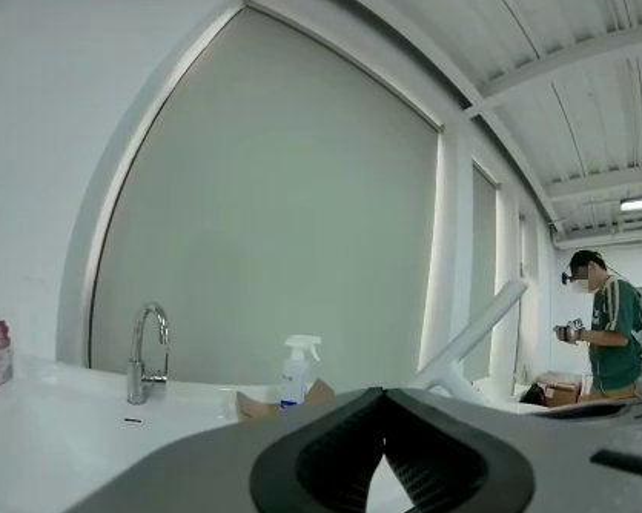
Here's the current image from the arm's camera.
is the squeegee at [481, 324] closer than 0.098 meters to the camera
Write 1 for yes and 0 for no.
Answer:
0
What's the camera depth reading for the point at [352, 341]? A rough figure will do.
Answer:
1.06 meters
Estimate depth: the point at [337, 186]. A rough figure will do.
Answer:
1.12 meters
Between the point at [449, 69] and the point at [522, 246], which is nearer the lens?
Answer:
The point at [449, 69]
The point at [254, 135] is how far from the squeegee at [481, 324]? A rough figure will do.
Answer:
1.08 meters
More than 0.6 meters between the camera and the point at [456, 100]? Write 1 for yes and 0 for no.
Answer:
1
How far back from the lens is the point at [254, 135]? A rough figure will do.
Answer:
0.97 meters
